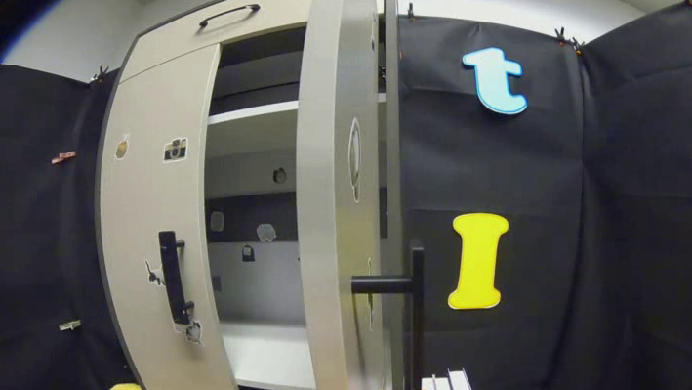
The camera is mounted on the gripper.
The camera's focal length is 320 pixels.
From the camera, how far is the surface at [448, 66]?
36.1 in
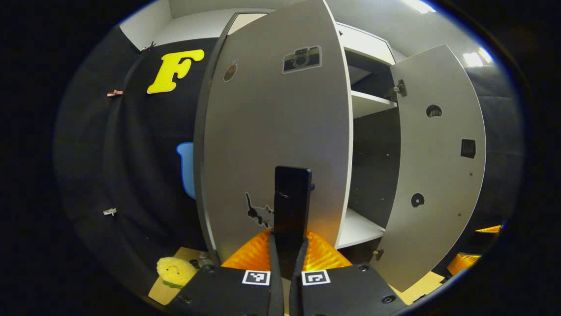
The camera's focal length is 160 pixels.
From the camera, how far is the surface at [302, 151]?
5.3 in
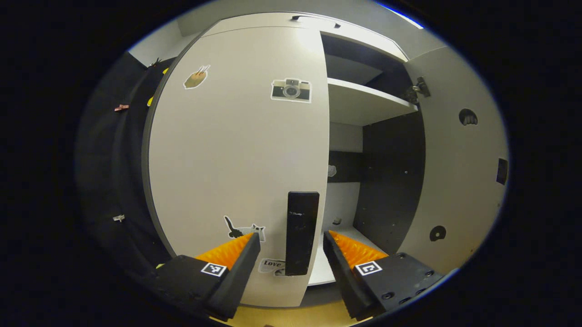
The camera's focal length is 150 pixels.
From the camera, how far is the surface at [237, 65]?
5.9 in
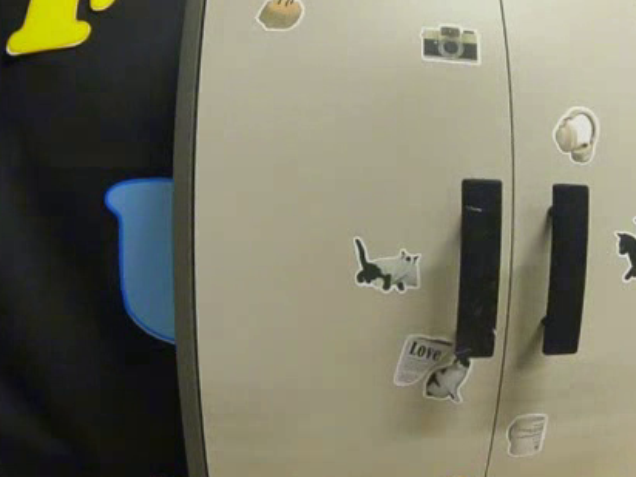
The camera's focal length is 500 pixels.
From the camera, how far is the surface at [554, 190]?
13.1 in
